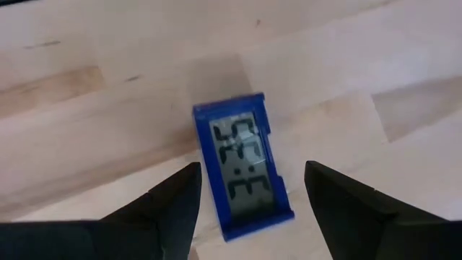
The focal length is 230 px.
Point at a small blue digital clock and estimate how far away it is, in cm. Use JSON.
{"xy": [250, 199], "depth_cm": 10.7}
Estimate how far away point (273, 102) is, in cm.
12.8
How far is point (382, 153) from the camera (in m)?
0.139
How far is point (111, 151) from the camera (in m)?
0.110
